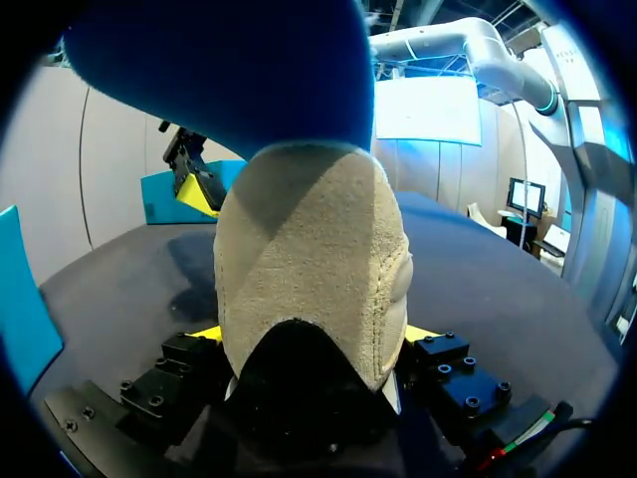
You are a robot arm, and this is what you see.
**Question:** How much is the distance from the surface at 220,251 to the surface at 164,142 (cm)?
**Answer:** 238.8 cm

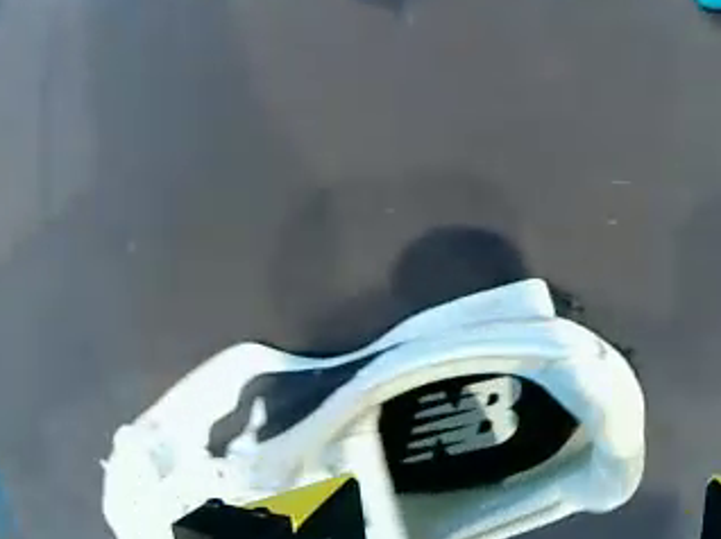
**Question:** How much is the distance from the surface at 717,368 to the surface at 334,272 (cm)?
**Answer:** 21.6 cm

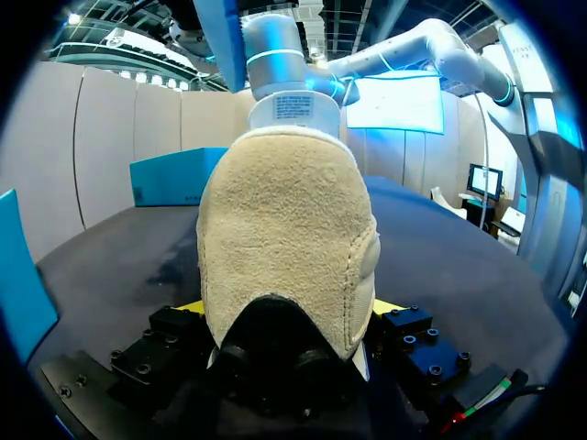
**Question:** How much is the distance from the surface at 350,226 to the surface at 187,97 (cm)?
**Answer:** 288.1 cm

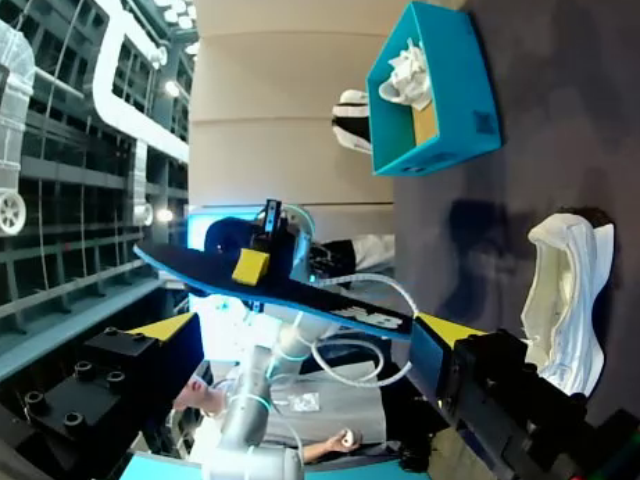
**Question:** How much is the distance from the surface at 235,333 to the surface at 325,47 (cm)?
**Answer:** 227.4 cm

